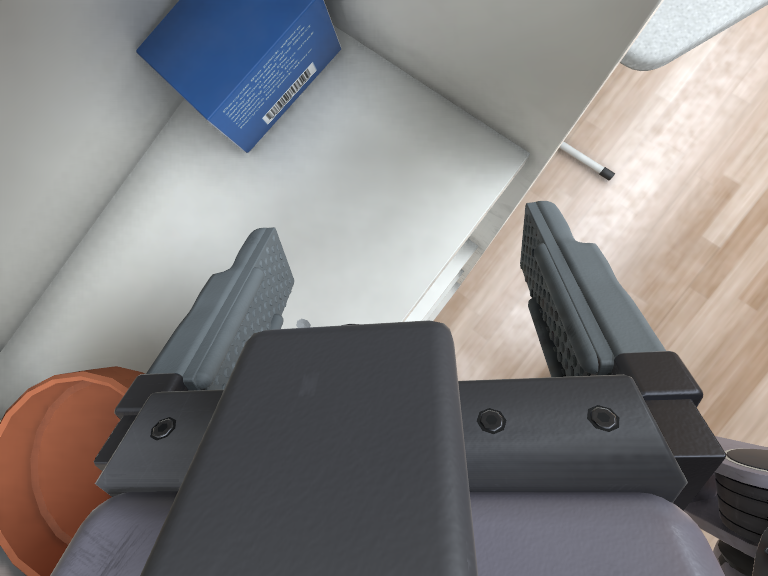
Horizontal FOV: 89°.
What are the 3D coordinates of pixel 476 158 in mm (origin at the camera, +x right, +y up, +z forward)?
(61, 85, 258)

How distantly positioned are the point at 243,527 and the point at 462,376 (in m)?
1.348

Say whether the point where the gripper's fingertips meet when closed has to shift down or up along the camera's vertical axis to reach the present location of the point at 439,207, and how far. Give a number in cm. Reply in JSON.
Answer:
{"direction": "up", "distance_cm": 3.6}

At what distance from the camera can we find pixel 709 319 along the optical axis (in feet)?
4.045

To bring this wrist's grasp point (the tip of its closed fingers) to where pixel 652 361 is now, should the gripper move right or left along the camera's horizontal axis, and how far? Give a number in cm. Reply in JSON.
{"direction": "right", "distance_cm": 4.9}

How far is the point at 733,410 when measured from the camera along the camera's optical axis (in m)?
1.206

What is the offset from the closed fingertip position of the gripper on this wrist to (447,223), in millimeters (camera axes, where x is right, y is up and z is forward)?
(36, 25, 100)

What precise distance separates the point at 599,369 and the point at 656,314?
143.4cm

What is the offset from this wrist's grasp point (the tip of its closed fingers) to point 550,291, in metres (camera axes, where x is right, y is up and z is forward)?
(0.040, -0.018, -0.049)

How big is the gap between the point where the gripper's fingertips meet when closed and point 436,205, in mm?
112

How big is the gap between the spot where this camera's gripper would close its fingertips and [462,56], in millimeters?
127

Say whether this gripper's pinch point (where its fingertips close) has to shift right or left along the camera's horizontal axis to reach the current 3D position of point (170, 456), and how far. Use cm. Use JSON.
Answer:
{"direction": "left", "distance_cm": 4.4}

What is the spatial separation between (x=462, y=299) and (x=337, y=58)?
1.128 meters

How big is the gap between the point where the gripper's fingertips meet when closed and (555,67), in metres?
0.109

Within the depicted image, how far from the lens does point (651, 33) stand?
0.470 meters

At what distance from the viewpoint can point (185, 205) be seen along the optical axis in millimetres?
285

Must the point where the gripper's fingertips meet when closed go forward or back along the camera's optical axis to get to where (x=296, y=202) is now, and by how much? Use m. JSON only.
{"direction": "forward", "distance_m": 0.116}

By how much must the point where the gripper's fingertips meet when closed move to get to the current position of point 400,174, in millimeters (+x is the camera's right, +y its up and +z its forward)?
(5, 59, 107)

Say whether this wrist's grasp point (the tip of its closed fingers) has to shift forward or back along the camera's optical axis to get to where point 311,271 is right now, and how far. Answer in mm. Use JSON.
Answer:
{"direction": "forward", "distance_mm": 111}

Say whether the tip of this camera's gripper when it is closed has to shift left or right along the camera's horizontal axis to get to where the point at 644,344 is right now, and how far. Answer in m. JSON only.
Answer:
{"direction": "right", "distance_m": 0.051}
